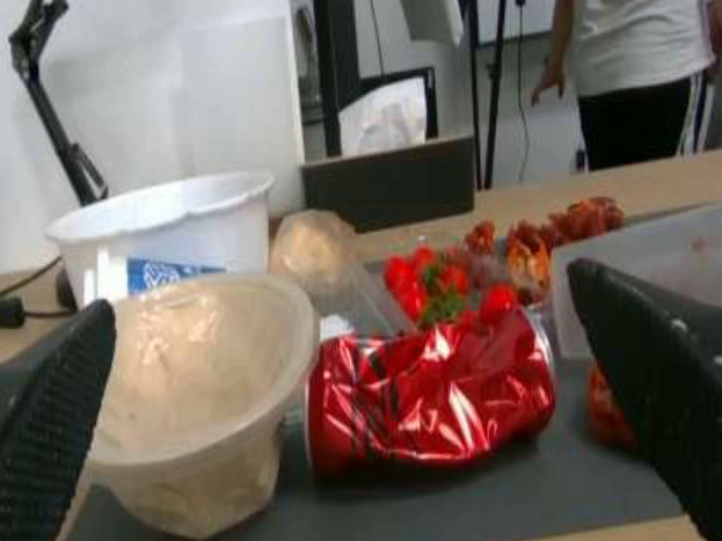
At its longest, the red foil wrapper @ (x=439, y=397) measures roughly thirteen centimetres.
